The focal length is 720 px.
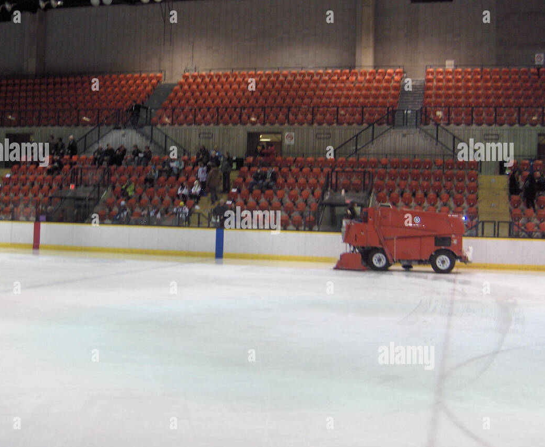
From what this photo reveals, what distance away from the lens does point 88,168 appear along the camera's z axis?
21.7 meters

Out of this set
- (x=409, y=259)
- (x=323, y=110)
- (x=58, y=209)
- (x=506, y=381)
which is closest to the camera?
(x=506, y=381)

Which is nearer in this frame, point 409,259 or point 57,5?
point 409,259

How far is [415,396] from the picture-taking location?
5.35m

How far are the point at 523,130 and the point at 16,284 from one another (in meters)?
17.2

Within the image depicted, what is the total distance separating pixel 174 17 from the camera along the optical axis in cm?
3010

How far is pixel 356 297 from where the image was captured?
11.2m

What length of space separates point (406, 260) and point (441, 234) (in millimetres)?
945

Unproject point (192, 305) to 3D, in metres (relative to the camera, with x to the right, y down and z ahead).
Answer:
(-1.10, 1.12, 9.90)

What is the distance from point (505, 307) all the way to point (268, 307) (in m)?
3.44

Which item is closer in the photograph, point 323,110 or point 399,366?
point 399,366

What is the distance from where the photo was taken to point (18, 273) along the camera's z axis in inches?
529

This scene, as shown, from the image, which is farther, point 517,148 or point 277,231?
point 517,148

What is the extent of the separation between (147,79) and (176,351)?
24.1 meters

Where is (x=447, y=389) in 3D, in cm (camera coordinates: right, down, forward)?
(135, 128, 557)

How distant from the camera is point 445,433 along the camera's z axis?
4432 millimetres

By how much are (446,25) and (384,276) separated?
15.9 meters

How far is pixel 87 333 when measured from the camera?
7585mm

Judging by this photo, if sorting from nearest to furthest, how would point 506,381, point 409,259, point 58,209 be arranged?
point 506,381, point 409,259, point 58,209

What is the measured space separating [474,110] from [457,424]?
20.9 m

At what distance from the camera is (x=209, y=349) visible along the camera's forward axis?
272 inches

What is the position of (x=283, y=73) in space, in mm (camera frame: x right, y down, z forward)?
(430, -5662, 27515)

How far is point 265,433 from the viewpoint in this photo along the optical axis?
432 centimetres
